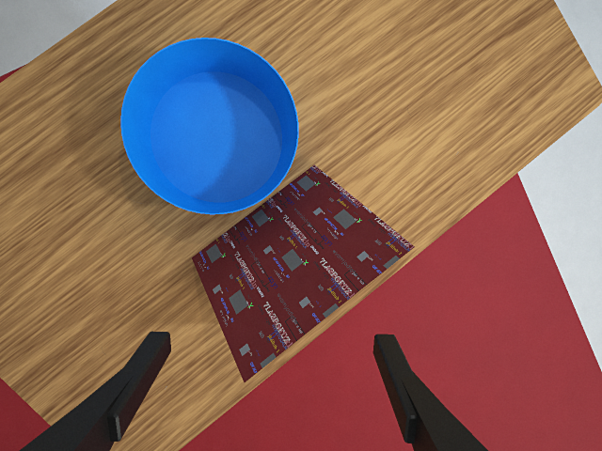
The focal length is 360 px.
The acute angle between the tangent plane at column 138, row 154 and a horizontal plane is 82°.
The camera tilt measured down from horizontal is 80°.
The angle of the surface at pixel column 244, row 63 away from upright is 8°.
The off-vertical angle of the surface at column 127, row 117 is 8°.
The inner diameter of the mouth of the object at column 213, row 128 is 13 cm.
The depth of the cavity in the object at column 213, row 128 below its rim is 5 cm.
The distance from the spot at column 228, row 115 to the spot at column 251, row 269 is 14 cm.
